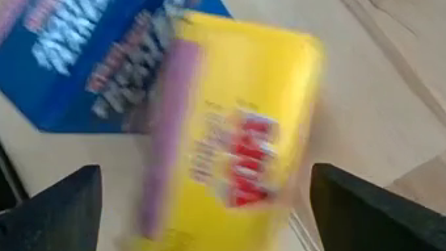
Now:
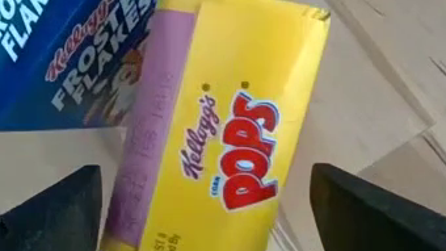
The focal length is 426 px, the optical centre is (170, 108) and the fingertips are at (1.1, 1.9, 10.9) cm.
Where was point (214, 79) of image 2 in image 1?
[220, 99]
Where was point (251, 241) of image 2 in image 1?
[253, 238]
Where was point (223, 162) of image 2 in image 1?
[228, 170]
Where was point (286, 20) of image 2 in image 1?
[282, 49]
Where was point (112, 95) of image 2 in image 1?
[149, 105]
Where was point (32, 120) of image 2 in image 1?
[79, 124]
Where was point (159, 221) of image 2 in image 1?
[172, 219]
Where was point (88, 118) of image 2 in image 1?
[129, 125]
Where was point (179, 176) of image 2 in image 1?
[189, 181]
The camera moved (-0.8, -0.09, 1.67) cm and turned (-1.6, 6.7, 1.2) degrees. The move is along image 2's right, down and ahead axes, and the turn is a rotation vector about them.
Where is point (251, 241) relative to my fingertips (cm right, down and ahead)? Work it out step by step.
Match in image 1: (253, 238)
Lens distortion: small
Without the rotation = (253, 238) rotated by (1.6, -6.7, -1.2) degrees = (204, 222)
Disparity in x = 204 − 251 = -47 px
Pixels from centre = 204 − 170 = 34 px
Depth = (focal length × move right − pixels from centre × move ahead) ÷ disparity = (426 × (-0.8) − 34 × 1.67) ÷ (-47) = (-340.8 − 56.78) ÷ (-47) = -397.58 ÷ (-47) = 8.5 cm
Right of the camera = (x − centre x) × depth ÷ focal length = (251 − 170) × 8.5 ÷ 426 = 1.6 cm
Down from the camera = (y − centre y) × depth ÷ focal length = (241 − 108) × 8.5 ÷ 426 = 2.7 cm
Offset = (right, down, depth) − fingertips = (1.6, 2.7, 8.5) − (1.1, 1.9, 10.9) = (0.5, 0.8, -2.4) cm
Between the fingers? maybe
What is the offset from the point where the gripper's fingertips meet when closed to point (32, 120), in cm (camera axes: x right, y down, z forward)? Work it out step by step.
Match in image 1: (79, 124)
Lens distortion: small
Without the rotation = (79, 124) rotated by (1.6, -6.7, -1.2) degrees = (26, 115)
Disparity in x = 26 − 32 = -6 px, too small to triangulate
Depth ≈ 12.8 cm
Right of the camera = (x − centre x) × depth ÷ focal length = (32 − 170) × 12.8 ÷ 426 = -4.1 cm
Down from the camera = (y − centre y) × depth ÷ focal length = (120 − 108) × 12.8 ÷ 426 = 0.4 cm
Offset = (right, down, depth) − fingertips = (-4.1, 0.4, 12.8) − (1.1, 1.9, 10.9) = (-5.2, -1.5, 1.9) cm
Between the fingers? no
